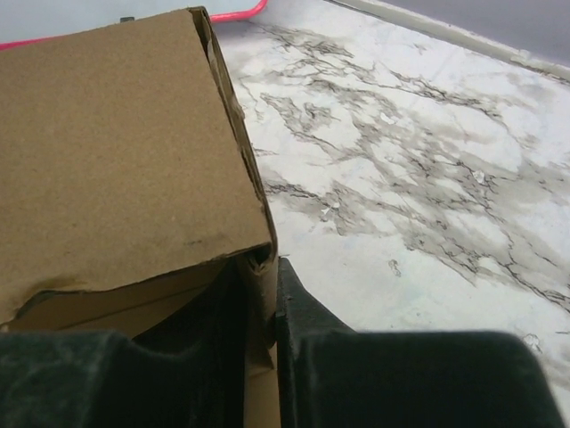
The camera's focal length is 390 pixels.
Is the box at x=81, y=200 on the left or right of the gripper as seen in the photo?
left
Please tell me the depth of the box as seen from the camera. In cm, please.
6.5cm
